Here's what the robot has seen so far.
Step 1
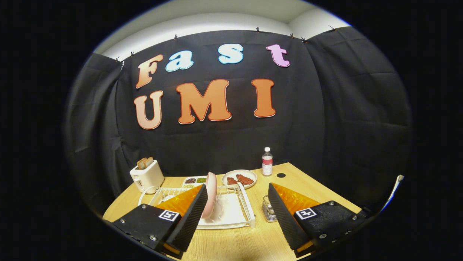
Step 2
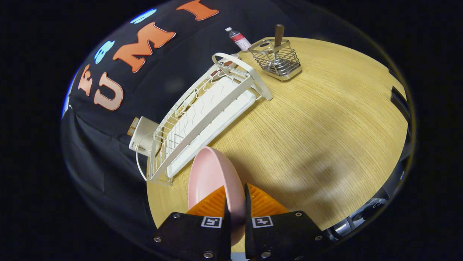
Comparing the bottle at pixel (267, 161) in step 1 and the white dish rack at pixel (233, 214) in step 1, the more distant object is the bottle.
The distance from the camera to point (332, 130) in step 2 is 136 millimeters.
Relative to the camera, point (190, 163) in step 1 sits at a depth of 787 millimeters.
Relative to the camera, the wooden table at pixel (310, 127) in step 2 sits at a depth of 163 millimeters.
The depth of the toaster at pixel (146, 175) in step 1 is 466 millimeters.
